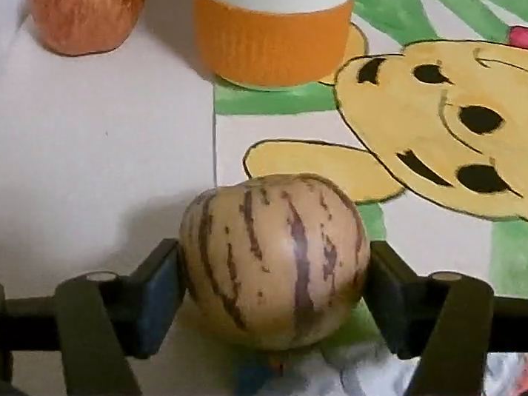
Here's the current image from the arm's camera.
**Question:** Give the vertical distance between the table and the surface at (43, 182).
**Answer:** about 0 mm

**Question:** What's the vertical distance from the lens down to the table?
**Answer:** about 145 mm

